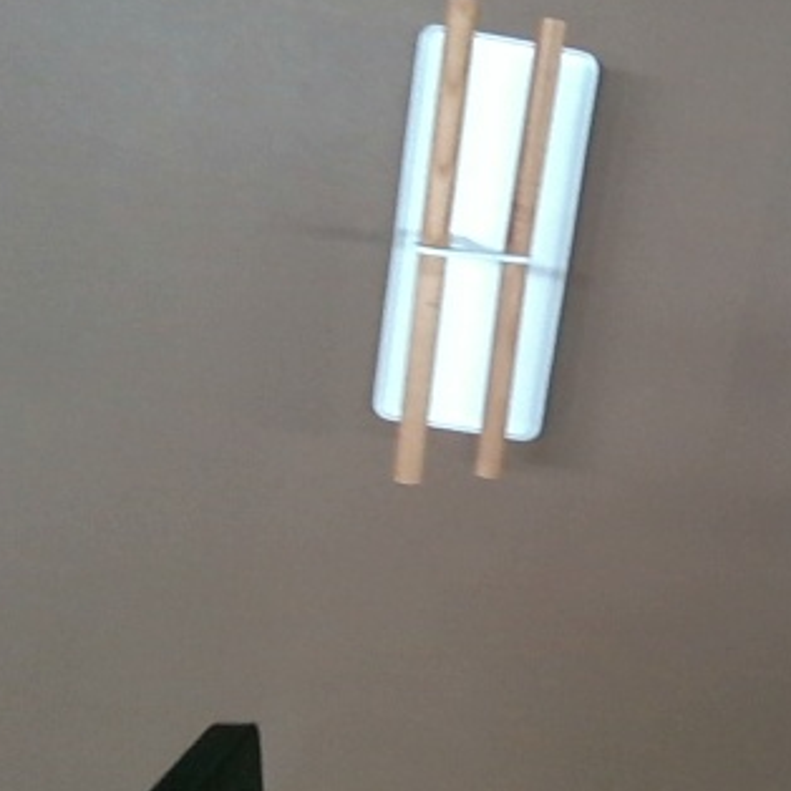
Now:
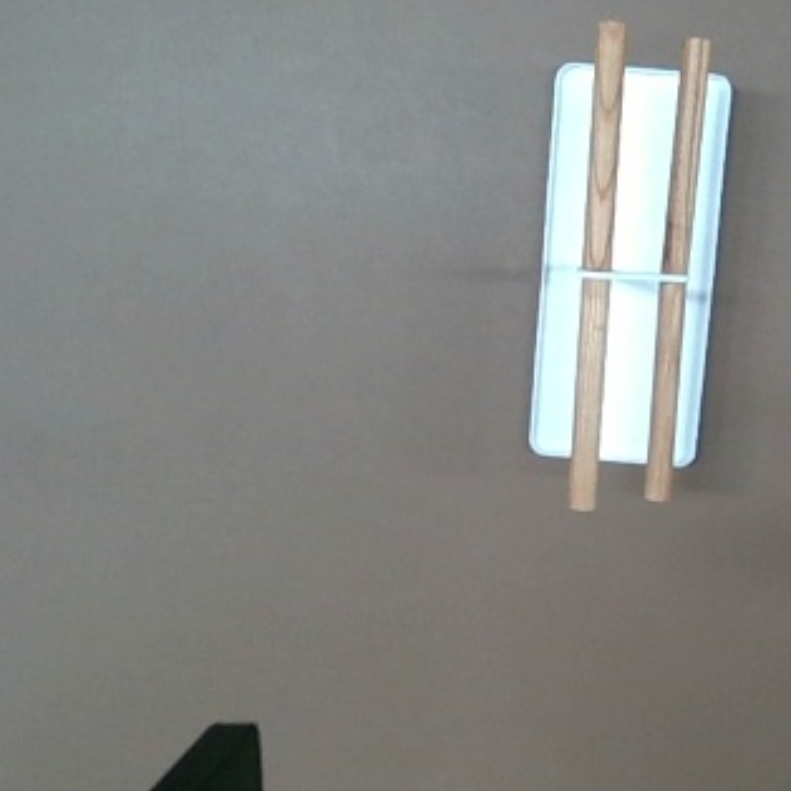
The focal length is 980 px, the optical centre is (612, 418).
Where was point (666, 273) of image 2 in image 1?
[507, 253]
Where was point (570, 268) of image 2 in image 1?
[414, 238]
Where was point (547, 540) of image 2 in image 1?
[388, 503]
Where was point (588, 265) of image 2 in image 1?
[424, 241]
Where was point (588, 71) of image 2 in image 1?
[444, 39]
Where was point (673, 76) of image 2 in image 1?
[531, 53]
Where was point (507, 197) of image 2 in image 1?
[364, 156]
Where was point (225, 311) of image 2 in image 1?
[62, 247]
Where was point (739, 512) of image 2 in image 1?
[580, 488]
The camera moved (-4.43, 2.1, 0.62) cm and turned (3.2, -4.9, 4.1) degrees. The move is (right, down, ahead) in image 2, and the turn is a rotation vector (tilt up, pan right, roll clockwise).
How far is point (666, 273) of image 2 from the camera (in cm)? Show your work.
Same point in image 1: (507, 253)
Lens distortion: small
Without the rotation = (507, 253) rotated by (-3.2, 4.9, -4.1) degrees = (582, 314)
Disparity in x = 582 - 666 = -84 px
Pixels from centre = 582 - 612 = -30 px
Depth = (focal length * move right - pixels from centre * move ahead) / disparity = (980 * (-4.43) - (-30) * 0.62) / (-84) = (-4341.4 - (-18.6)) / (-84) = -4322.8 / (-84) = 51.5 cm
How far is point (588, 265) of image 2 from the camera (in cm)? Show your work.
Same point in image 1: (424, 241)
Lens distortion: small
Without the rotation = (424, 241) rotated by (-3.2, 4.9, -4.1) degrees = (501, 310)
Disparity in x = 501 - 588 = -87 px
Pixels from centre = 501 - 612 = -111 px
Depth = (focal length * move right - pixels from centre * move ahead) / disparity = (980 * (-4.43) - (-111) * 0.62) / (-87) = (-4341.4 - (-68.82)) / (-87) = -4272.58 / (-87) = 49.1 cm
